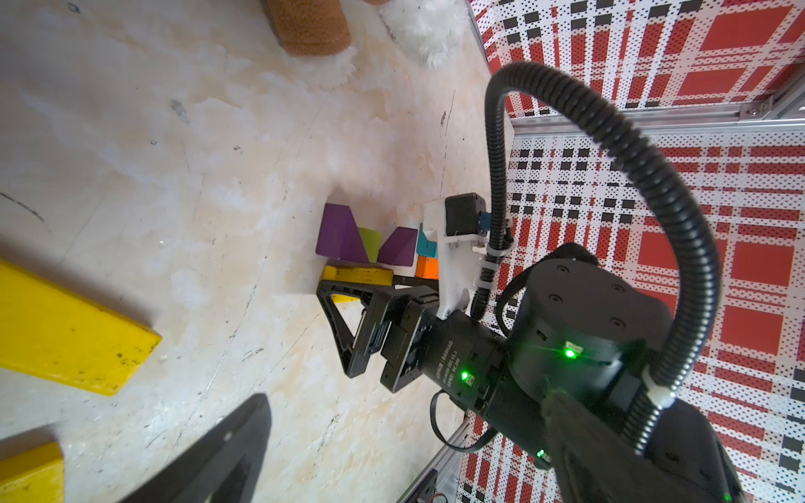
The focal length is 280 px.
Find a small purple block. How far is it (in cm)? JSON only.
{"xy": [339, 245], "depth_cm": 22.9}
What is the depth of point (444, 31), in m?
0.248
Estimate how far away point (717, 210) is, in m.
0.552
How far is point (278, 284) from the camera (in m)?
0.214
